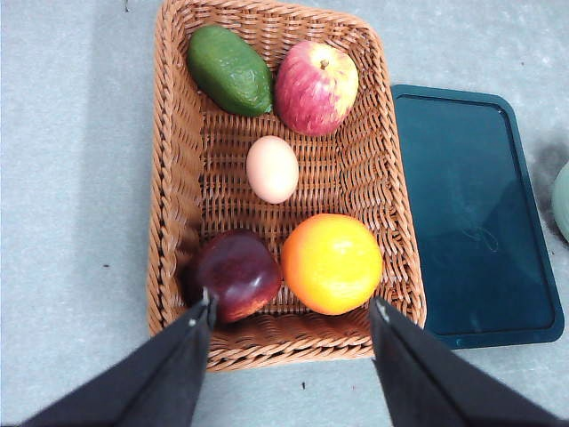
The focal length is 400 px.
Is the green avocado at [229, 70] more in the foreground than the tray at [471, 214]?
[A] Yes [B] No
A
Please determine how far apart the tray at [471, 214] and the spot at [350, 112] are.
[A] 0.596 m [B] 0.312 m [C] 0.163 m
C
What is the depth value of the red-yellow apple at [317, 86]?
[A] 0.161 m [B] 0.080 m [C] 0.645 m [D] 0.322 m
D
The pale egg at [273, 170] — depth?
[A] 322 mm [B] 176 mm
A
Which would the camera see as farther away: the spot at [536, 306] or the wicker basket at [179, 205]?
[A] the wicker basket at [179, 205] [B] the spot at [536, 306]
B
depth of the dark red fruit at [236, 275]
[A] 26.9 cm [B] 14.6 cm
A
